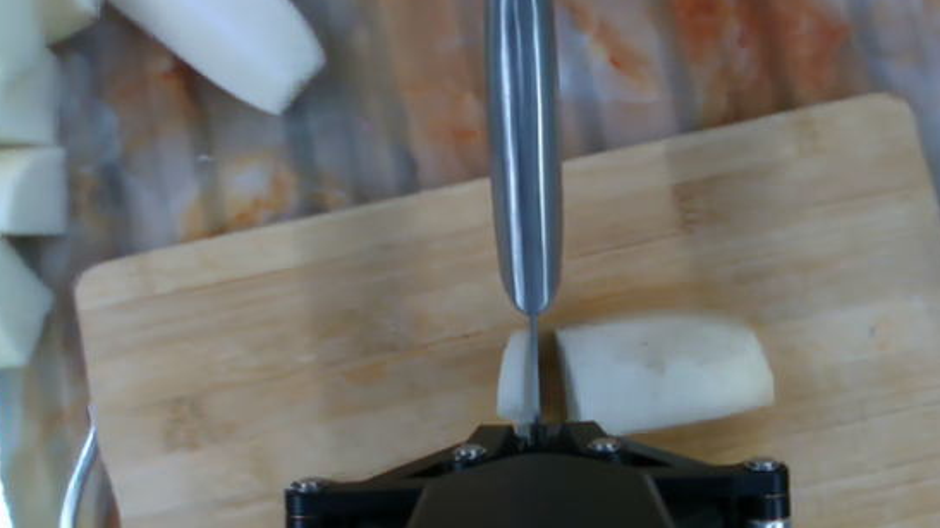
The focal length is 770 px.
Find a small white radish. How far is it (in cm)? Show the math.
Position in the image: (28, 179)
Edge pixels: (27, 150), (27, 234)
Span in pixels = 234 − 150 = 84 px
True span ≈ 3.4 cm
Distance from the camera = focal length × true span / span in pixels = 770 × 3.4 / 84 = 31.2 cm
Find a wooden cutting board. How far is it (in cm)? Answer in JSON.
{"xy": [294, 341], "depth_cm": 30.5}
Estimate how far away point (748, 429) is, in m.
0.299
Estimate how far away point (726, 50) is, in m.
0.328
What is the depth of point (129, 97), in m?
0.332
